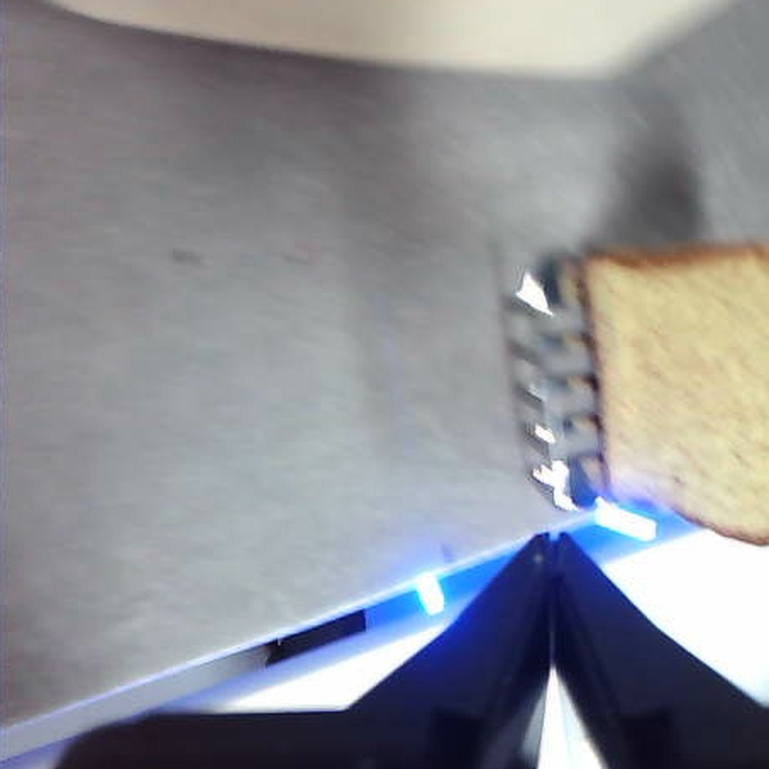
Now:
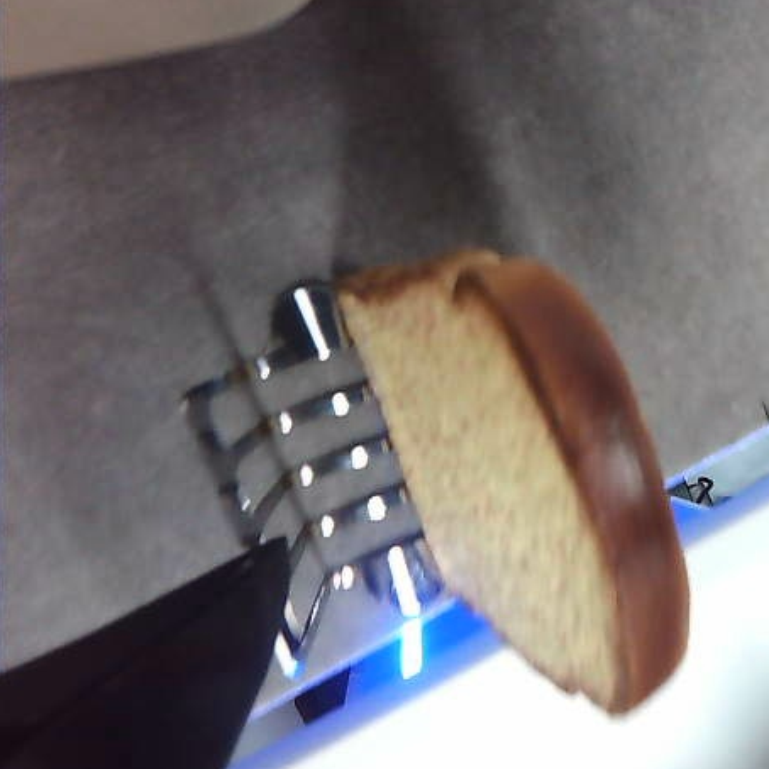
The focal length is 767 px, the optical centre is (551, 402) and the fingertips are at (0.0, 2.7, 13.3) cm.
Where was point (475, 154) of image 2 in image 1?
[694, 187]
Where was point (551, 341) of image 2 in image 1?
out of view
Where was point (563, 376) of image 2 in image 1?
out of view
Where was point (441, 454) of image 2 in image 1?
[681, 378]
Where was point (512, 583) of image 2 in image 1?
[732, 468]
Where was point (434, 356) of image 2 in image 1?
[718, 304]
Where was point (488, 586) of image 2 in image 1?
[693, 478]
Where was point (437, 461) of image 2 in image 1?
[671, 384]
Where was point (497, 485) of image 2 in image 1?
[754, 394]
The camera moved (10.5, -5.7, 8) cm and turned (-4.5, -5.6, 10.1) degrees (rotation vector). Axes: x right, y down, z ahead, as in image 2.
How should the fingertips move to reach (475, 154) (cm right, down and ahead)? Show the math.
Match in image 1: (694, 187)
Lens distortion: small
Corrected for the turn = (694, 187) rotated by (4.5, 5.6, -10.1) degrees = (730, 85)
Disparity in x = 730 - 475 = 255 px
Pixels from centre = 730 - 551 = 179 px
Depth = (focal length · move right - pixels from centre · move ahead) / disparity = (767 · 10.5 - 179 · 8) / 255 = (8053.5 - 1432) / 255 = 6621.5 / 255 = 26.0 cm
Right of the camera = (x - centre x) · depth / focal length = (475 - 551) · 26.0 / 767 = -2.6 cm
Down from the camera = (y - centre y) · depth / focal length = (154 - 402) · 26.0 / 767 = -8.4 cm
From the fingertips = (right, down, depth) - fingertips = (-2.6, -8.4, 26.0) - (0.0, 2.7, 13.3) = (-2.6, -11.1, 12.7) cm
Between the fingers? no
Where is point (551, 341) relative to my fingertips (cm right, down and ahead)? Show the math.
Match in image 1: out of view, so can't triangulate
Estimated depth ≈ 13.7 cm
Right of the camera = (x - centre x) · depth / focal length = (551 - 551) · 13.7 / 767 = 0.0 cm
Down from the camera = (y - centre y) · depth / focal length = (341 - 402) · 13.7 / 767 = -1.1 cm
From the fingertips = (right, down, depth) - fingertips = (0.0, -1.1, 13.7) - (0.0, 2.7, 13.3) = (0.0, -3.8, 0.4) cm
Between the fingers? no
